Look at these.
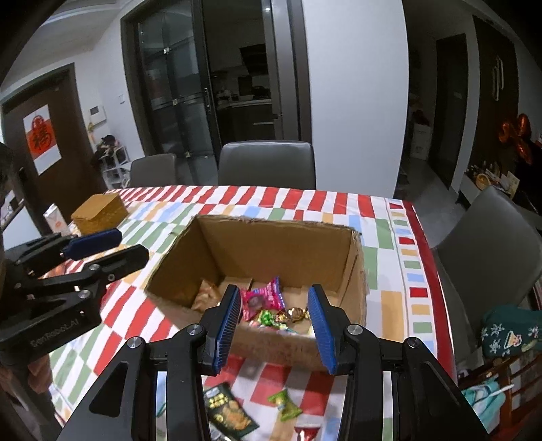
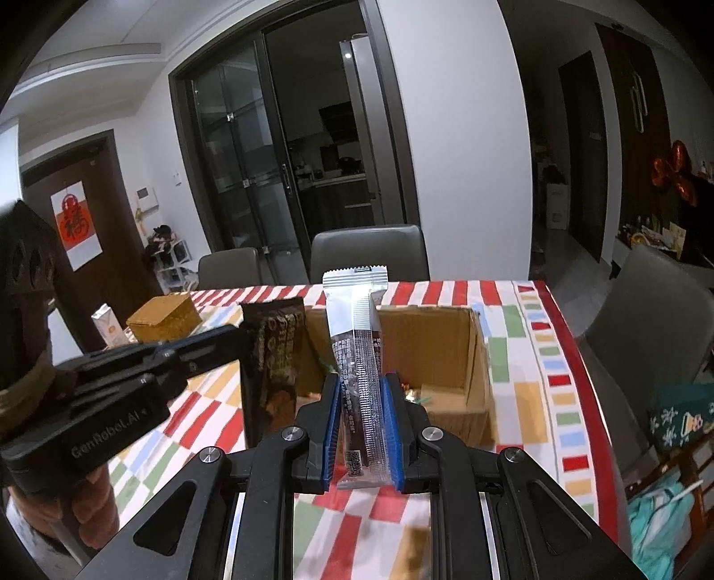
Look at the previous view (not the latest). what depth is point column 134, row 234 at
Approximately 539 mm
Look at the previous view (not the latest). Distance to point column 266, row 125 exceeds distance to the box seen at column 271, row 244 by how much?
Approximately 2767 mm
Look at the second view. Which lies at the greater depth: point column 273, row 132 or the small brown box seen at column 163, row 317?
Point column 273, row 132
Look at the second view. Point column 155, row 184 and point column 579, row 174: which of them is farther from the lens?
Point column 579, row 174
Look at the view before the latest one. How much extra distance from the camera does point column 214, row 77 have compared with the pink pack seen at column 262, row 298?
Approximately 2494 mm
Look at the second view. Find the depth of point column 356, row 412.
Approximately 110 mm
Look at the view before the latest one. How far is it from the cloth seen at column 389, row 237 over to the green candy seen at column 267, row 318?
Approximately 333 mm
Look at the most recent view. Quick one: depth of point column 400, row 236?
Approximately 788 mm
